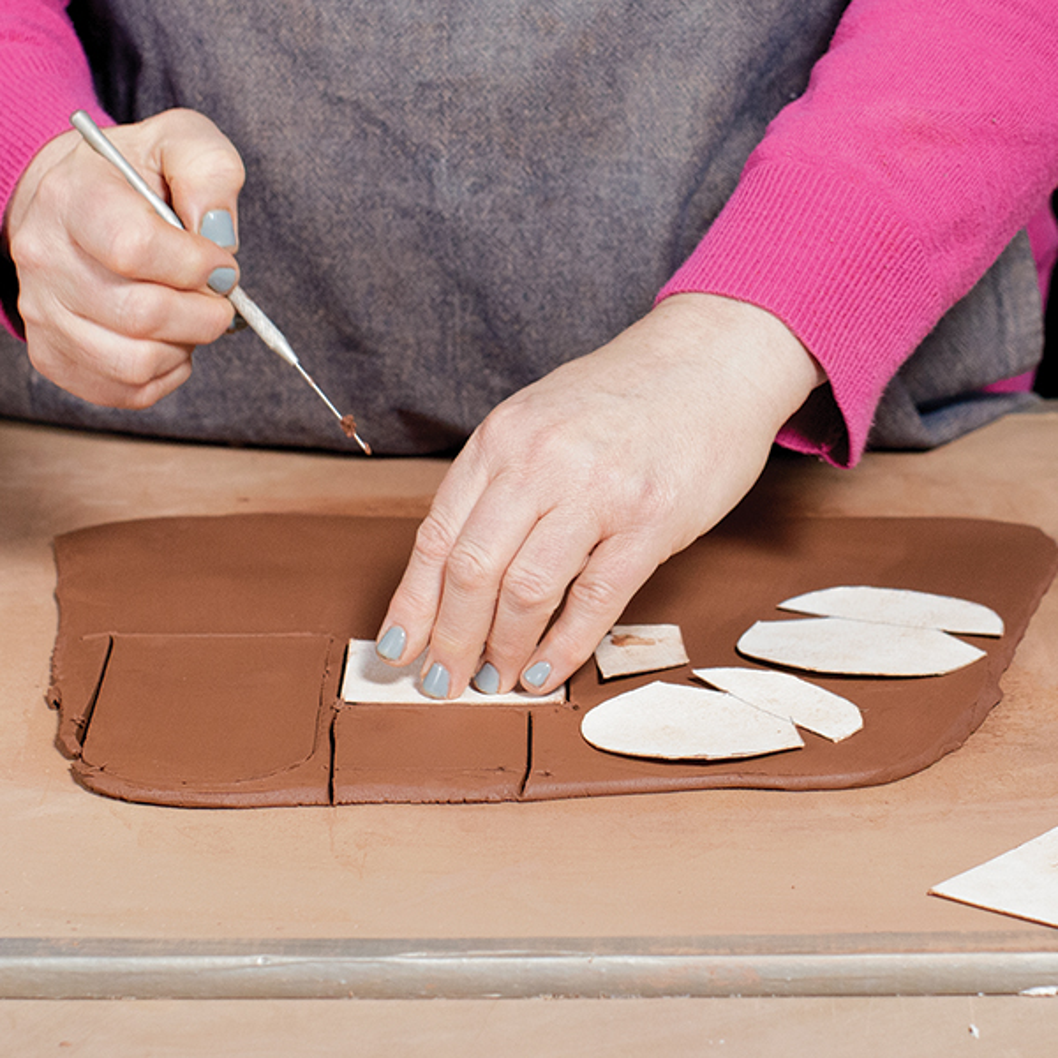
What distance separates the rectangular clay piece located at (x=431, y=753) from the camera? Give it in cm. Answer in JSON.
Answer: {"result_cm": 57.0}
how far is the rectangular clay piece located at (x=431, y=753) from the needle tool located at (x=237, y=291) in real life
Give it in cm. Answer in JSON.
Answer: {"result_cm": 17.7}
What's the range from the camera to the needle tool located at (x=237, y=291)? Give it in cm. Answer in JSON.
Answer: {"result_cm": 63.0}
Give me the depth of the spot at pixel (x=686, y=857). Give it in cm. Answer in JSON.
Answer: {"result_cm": 53.3}
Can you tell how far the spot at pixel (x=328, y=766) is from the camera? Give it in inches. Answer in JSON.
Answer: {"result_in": 22.3}
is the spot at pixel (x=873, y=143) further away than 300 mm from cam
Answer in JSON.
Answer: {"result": true}
